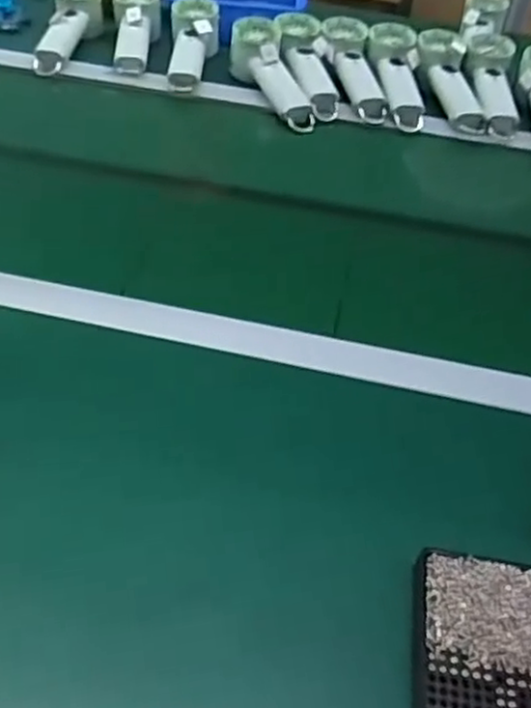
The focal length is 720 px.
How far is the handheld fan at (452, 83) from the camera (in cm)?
93.5
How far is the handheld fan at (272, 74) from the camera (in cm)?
92.8
